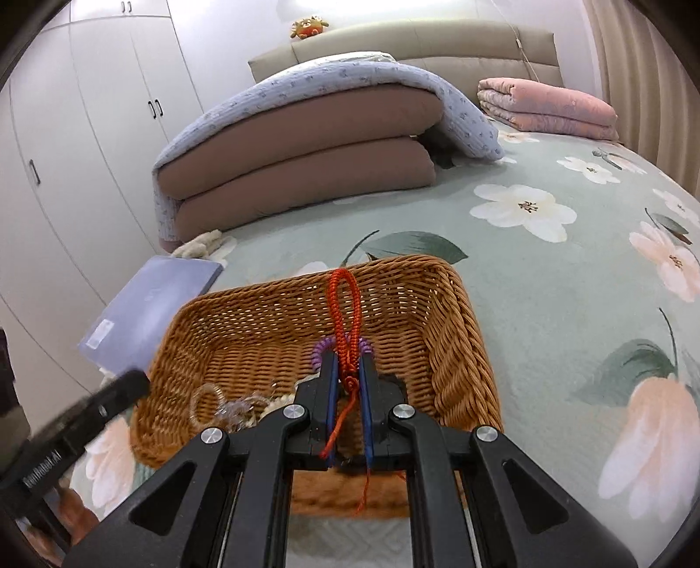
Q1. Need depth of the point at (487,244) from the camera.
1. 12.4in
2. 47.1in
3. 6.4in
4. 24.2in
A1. 1. 12.4in

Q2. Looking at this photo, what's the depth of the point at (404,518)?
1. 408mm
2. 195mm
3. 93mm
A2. 3. 93mm

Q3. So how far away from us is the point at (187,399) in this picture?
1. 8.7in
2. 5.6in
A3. 1. 8.7in

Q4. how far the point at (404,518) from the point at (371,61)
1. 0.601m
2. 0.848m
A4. 1. 0.601m

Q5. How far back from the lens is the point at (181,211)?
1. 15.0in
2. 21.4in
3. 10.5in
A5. 2. 21.4in

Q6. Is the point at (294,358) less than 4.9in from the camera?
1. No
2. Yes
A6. 1. No

